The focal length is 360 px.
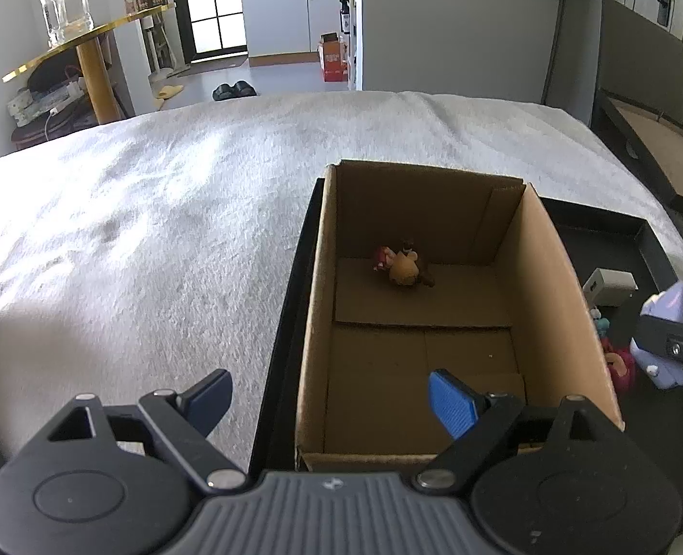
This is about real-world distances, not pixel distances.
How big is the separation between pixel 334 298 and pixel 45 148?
85.8 cm

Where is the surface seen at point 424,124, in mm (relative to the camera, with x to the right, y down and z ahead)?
(134, -246, 529)

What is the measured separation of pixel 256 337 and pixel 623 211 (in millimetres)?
495

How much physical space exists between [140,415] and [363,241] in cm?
22.8

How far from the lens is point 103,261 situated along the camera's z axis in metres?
0.32

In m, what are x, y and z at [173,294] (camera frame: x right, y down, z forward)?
(-0.145, 0.014, 0.287)

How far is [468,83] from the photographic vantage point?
4.561 ft

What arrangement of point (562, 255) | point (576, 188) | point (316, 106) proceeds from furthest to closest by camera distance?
point (316, 106) → point (576, 188) → point (562, 255)

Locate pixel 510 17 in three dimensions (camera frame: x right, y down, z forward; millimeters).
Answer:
(742, -1132, 1123)

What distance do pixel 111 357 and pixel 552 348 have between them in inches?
12.70

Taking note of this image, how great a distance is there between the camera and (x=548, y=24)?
1.11 meters

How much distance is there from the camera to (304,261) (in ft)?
0.95

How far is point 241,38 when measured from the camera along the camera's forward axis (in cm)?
246.7

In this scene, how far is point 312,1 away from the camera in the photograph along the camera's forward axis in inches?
76.56

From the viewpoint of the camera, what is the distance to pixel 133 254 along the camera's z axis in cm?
32.7

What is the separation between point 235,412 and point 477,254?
0.22m

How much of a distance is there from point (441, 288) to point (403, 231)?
0.178 ft

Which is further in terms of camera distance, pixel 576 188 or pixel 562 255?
pixel 576 188

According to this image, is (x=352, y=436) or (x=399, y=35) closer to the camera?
(x=352, y=436)

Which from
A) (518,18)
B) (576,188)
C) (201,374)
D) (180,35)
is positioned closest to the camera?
(201,374)

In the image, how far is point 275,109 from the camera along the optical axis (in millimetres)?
587

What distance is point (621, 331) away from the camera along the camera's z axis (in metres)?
0.26

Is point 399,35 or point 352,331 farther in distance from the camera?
point 399,35
